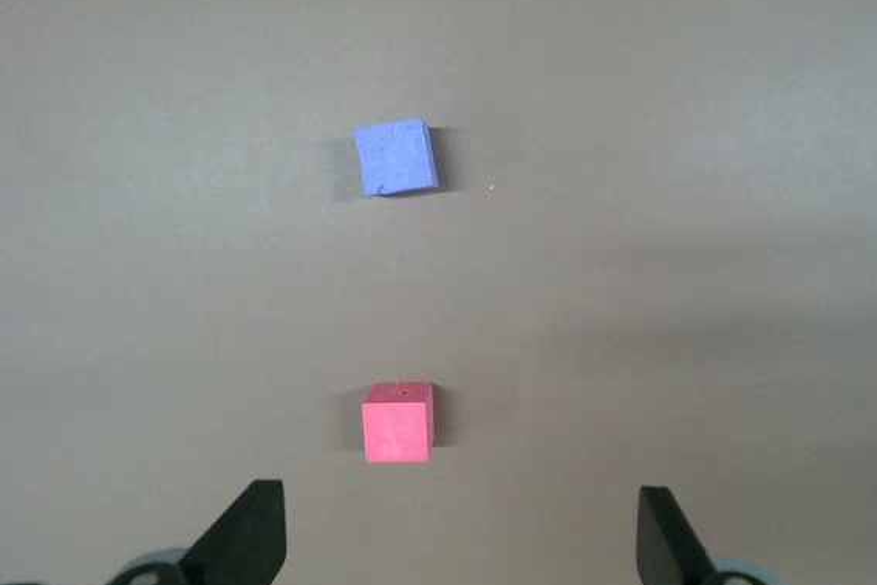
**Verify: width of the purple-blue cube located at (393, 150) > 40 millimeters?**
yes

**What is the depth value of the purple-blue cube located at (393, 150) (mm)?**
521 millimeters

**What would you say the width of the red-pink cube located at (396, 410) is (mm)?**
64 millimeters

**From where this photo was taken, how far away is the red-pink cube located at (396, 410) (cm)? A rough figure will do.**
56 centimeters

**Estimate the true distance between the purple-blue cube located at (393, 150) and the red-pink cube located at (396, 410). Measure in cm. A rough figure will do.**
24 centimeters

